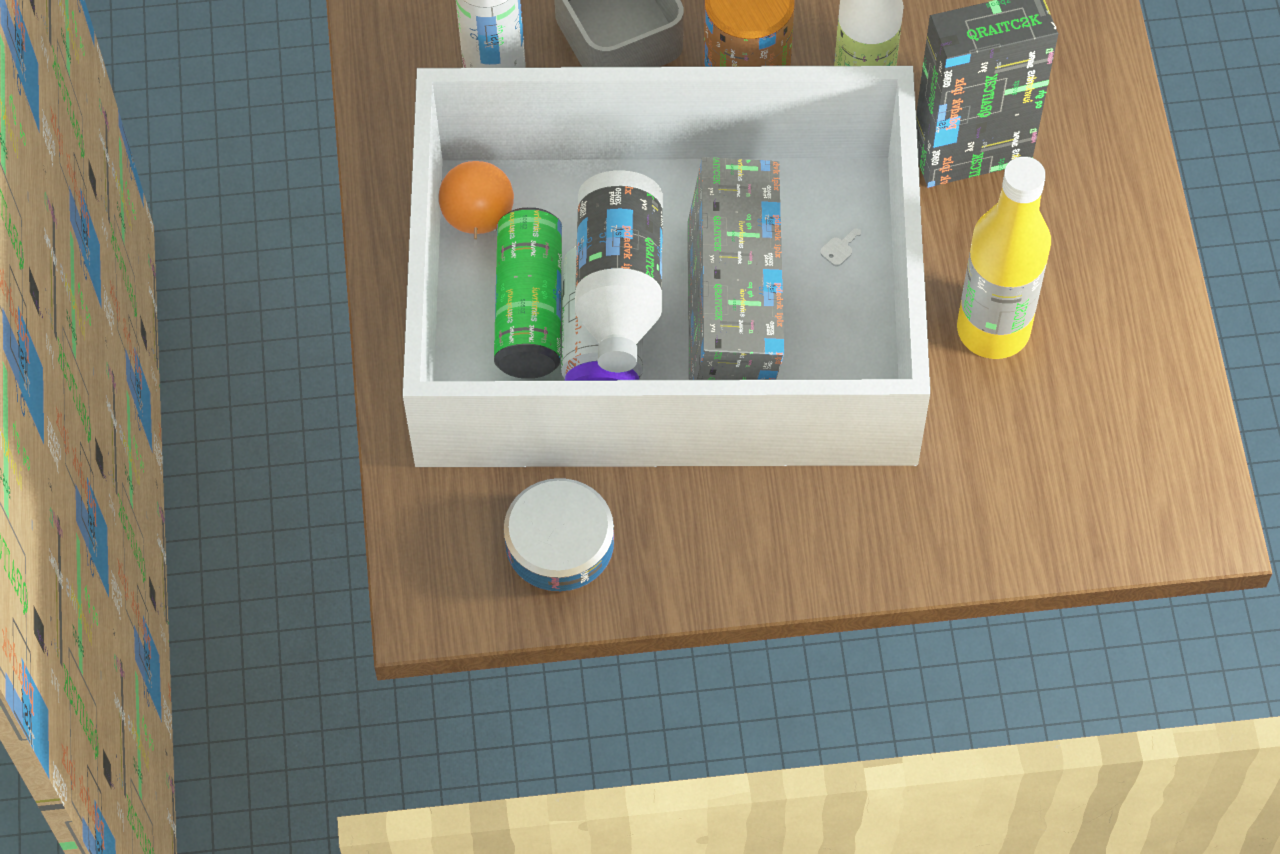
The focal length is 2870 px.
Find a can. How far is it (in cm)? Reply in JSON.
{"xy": [748, 33], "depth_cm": 234.3}
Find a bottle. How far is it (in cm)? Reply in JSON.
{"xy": [619, 263], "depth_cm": 220.9}
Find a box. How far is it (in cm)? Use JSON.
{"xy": [735, 271], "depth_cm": 224.2}
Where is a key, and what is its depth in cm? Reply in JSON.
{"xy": [839, 248], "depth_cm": 236.7}
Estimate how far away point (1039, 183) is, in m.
2.130
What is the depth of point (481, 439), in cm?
224.1
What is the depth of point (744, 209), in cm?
226.9
